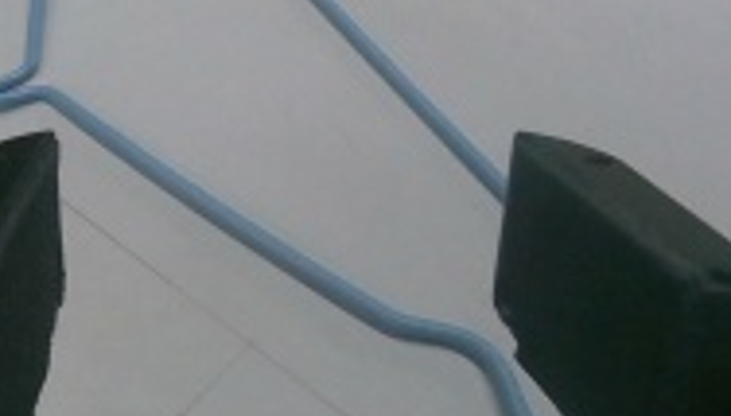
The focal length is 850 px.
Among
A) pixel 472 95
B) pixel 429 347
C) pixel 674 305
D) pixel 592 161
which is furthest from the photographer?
pixel 472 95

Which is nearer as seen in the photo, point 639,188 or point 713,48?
point 639,188

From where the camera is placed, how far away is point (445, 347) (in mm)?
204

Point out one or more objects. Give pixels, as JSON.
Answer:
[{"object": "flat hanger", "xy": [239, 188]}]

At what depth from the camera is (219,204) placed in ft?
0.732

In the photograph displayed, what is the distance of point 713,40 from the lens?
278 mm

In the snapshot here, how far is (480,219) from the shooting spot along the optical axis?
0.749ft

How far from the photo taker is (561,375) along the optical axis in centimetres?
9.7

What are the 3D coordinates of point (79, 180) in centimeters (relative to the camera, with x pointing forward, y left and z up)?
(22.5, 7.9, 0.7)

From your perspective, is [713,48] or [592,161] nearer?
[592,161]

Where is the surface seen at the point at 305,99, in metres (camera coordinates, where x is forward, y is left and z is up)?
(0.251, 0.018, 0.032)

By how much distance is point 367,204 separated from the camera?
8.99 inches

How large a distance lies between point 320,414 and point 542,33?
14.6 centimetres

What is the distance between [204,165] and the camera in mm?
233

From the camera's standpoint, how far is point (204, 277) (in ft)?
0.690

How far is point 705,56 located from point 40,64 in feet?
0.667
